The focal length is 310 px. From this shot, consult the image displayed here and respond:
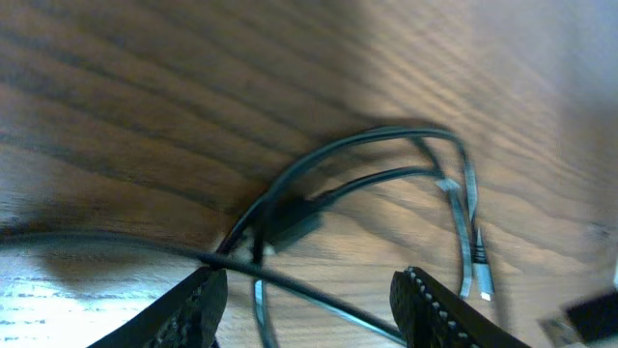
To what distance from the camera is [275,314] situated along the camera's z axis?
0.130m

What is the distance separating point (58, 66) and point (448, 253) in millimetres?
192

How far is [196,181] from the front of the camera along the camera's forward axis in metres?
0.104

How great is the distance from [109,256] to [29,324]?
0.026 meters

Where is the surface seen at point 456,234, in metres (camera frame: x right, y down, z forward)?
(0.084, 0.035, 0.182)

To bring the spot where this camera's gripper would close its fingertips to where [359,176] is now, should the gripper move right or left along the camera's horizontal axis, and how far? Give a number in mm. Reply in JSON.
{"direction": "right", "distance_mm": 22}

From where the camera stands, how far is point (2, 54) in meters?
0.076

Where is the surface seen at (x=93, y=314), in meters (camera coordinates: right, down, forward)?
(-0.068, 0.043, 0.096)

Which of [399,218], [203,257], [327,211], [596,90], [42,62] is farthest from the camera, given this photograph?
[596,90]

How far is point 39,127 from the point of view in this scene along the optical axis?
0.269ft

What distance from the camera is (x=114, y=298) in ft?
0.322

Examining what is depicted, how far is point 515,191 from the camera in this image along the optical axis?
8.13 inches

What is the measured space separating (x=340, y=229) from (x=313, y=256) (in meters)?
0.017

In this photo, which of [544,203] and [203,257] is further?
[544,203]

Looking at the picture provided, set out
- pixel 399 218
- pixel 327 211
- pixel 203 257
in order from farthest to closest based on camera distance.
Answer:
pixel 399 218 > pixel 327 211 > pixel 203 257

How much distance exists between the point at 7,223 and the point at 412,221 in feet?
0.508

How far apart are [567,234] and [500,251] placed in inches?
3.97

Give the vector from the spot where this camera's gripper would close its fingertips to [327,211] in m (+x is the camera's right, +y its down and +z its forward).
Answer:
(0.008, -0.018, 0.038)

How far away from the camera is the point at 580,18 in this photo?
209 mm

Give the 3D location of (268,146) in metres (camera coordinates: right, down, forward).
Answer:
(-0.016, -0.010, 0.115)

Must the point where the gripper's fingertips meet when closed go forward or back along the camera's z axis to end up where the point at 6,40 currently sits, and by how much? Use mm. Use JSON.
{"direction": "back", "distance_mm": 19}

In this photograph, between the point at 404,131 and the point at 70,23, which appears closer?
the point at 70,23

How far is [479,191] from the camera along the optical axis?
18.6cm

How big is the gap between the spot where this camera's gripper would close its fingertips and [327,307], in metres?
0.056

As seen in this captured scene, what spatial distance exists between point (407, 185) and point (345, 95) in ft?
0.186

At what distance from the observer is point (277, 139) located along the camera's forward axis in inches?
4.57
